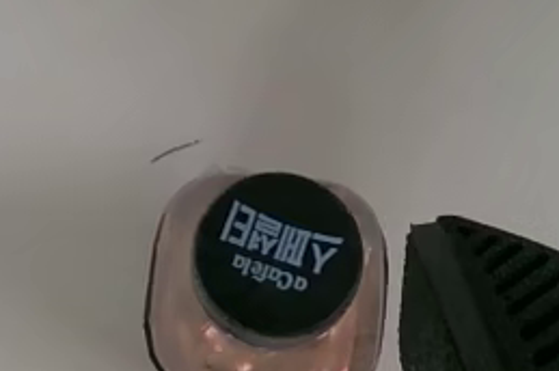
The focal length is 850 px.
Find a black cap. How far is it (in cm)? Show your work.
Pixel: (277, 257)
Edge pixels: (195, 255), (361, 255)
Apparent span = 361 - 195 = 166 px
True span ≈ 3.9 cm
Depth = focal length · true span / apparent span = 850 · 3.9 / 166 = 20.0 cm
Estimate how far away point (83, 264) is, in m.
0.36
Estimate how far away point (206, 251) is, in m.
0.20
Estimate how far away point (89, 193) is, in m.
0.37
